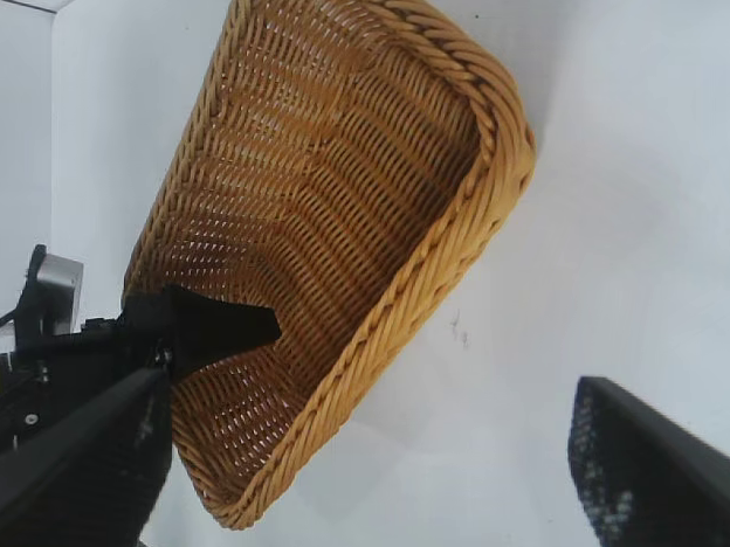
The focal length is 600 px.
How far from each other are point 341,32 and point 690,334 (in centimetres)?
23.5

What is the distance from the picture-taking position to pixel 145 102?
51.8 cm

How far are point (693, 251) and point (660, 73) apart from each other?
0.08m

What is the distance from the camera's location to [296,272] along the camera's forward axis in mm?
392

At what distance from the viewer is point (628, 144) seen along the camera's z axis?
0.26 m

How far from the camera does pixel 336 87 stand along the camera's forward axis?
1.155 feet

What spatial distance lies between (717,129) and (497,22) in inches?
4.64

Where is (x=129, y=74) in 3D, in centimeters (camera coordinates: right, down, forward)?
(-20.9, -17.7, 53.5)

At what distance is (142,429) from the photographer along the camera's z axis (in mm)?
105

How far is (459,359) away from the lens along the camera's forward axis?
1.037 ft

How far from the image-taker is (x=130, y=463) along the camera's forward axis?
102mm

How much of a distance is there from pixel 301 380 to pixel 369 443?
6.2 centimetres

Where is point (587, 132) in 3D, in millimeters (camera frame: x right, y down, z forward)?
(101, -64, 271)

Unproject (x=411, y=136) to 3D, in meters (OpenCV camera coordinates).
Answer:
(0.026, -0.076, 0.330)

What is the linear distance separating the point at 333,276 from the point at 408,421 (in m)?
0.10

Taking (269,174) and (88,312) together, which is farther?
(88,312)

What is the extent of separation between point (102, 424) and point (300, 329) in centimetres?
29.7

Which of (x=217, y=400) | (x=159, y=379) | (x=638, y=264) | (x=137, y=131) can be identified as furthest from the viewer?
(x=137, y=131)

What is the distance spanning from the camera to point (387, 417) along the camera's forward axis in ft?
1.14

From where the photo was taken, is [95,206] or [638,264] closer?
[638,264]

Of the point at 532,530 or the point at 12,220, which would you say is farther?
the point at 12,220

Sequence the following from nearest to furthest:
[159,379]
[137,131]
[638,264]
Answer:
[159,379] < [638,264] < [137,131]

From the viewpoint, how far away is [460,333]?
0.32m
